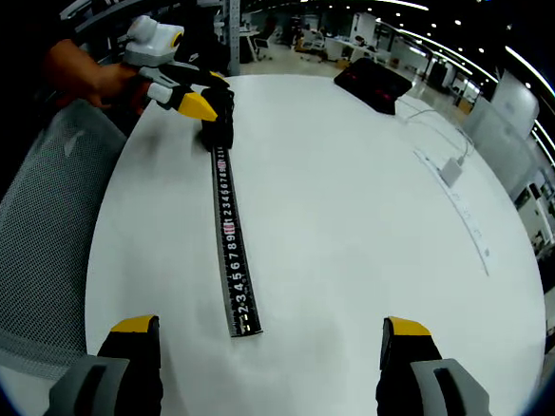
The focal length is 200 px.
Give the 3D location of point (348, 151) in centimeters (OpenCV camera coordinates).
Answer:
(11.3, -9.1, 30.0)

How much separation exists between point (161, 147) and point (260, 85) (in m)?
0.310

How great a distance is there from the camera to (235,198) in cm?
21.9

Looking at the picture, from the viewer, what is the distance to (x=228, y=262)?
0.171 meters

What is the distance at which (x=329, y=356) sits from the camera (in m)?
0.137

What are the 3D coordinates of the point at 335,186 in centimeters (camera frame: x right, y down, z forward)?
(7.5, -2.8, 25.2)

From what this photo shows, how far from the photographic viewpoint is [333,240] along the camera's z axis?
0.677 ft

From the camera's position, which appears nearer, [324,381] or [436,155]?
[324,381]

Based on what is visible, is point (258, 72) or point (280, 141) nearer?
point (280, 141)

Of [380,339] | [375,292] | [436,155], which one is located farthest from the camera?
[436,155]

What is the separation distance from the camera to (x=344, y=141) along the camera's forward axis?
0.318 meters

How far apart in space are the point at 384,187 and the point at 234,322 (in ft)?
0.838

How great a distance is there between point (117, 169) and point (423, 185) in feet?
1.704

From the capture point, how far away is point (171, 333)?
137mm

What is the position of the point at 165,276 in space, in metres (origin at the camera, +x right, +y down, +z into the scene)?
(-0.110, 0.067, 0.169)

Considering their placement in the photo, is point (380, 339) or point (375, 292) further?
point (375, 292)

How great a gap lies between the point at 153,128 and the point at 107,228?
0.232 m

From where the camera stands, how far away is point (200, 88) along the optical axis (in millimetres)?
464

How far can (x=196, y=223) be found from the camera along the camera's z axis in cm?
20.7

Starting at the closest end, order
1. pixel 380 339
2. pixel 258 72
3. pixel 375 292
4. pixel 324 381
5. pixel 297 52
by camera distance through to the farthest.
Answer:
1. pixel 324 381
2. pixel 380 339
3. pixel 375 292
4. pixel 258 72
5. pixel 297 52

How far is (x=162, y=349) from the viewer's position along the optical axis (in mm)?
126

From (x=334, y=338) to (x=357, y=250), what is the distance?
3.76 inches

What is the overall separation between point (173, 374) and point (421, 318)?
10.15 inches
